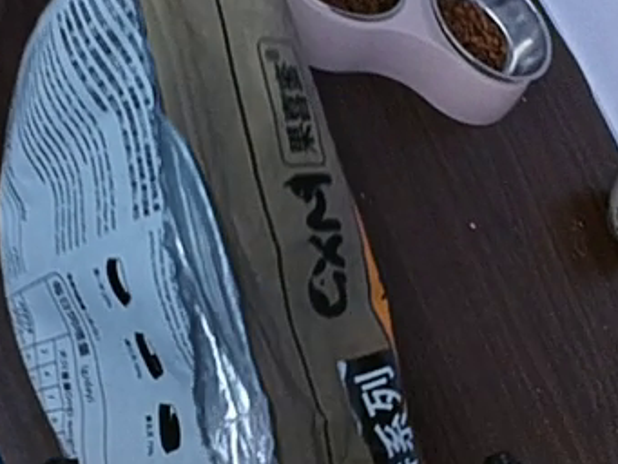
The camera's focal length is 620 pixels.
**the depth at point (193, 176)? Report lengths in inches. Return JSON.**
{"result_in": 5.8}

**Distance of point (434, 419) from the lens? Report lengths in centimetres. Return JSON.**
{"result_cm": 45.9}

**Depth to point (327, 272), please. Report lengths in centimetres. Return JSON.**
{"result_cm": 15.8}

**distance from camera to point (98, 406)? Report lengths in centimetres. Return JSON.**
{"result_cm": 21.6}

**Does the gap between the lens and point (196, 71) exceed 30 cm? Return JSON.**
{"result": false}

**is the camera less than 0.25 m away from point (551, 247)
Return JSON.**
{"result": false}

